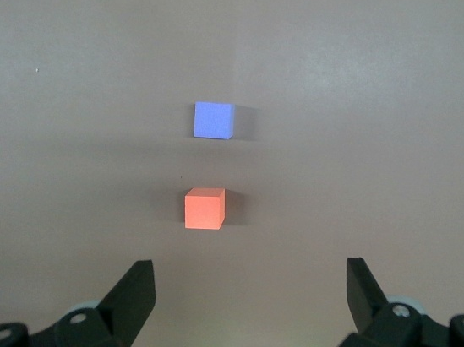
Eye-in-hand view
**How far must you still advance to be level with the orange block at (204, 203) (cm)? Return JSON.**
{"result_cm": 41.0}

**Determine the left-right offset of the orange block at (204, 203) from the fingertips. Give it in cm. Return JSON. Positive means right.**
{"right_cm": -10.7}

